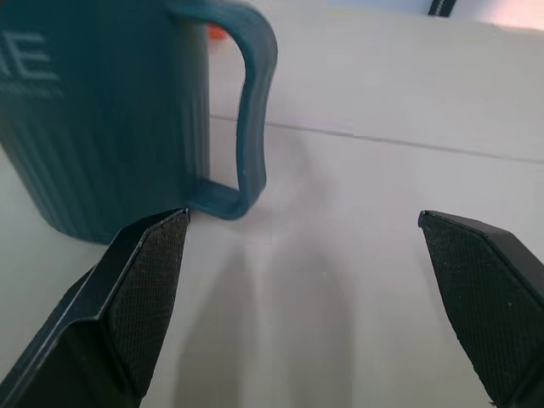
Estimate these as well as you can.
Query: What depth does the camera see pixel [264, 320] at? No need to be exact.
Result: 0.12 m
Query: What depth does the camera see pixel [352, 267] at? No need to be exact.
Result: 0.14 m
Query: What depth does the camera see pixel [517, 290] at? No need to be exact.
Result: 0.06 m
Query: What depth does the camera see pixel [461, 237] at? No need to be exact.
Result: 0.08 m
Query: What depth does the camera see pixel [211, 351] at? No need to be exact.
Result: 0.11 m
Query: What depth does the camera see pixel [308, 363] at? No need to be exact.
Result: 0.11 m
